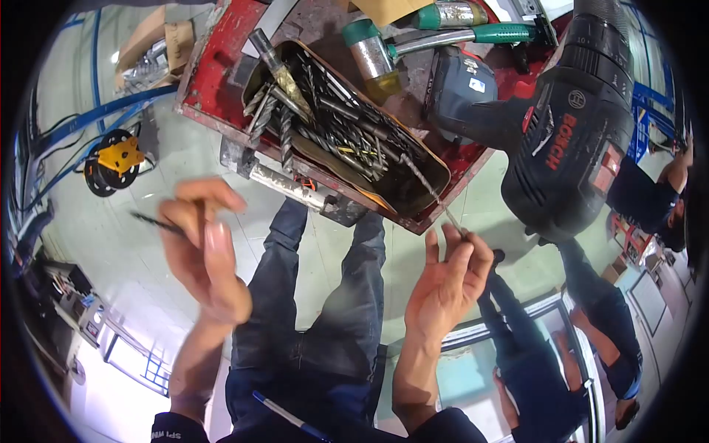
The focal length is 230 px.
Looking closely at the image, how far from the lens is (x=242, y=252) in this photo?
116.3cm

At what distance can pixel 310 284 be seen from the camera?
4.148ft

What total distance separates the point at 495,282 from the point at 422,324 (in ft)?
4.393

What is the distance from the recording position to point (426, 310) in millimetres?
221

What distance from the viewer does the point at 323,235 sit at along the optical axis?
3.857 ft

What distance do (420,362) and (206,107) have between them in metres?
0.438

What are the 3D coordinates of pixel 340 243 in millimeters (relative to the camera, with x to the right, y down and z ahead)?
(-85, 144, 1191)

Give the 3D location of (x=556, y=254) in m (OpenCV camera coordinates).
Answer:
(1.719, 0.337, 1.372)

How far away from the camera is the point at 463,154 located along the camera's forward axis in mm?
278

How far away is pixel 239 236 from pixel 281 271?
703 millimetres

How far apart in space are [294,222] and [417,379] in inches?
23.74

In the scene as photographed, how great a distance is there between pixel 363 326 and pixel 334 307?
0.084 m

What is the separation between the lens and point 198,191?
130 millimetres

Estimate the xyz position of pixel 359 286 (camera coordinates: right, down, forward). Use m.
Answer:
(0.006, 0.178, 0.558)

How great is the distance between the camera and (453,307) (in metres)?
0.206

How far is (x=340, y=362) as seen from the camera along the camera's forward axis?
402 millimetres

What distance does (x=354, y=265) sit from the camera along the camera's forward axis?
611mm
